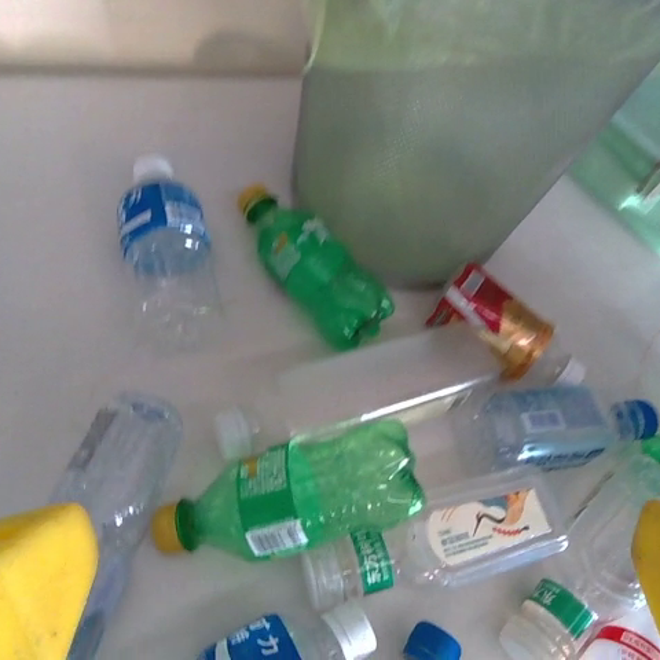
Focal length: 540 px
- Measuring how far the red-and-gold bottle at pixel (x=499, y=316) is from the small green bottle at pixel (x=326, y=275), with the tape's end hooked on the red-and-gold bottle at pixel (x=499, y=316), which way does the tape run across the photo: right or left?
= left
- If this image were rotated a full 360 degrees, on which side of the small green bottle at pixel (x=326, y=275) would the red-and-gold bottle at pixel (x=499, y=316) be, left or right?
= right
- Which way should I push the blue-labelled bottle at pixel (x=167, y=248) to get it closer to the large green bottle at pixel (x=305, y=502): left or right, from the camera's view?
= right
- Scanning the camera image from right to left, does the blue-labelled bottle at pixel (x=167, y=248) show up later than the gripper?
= yes
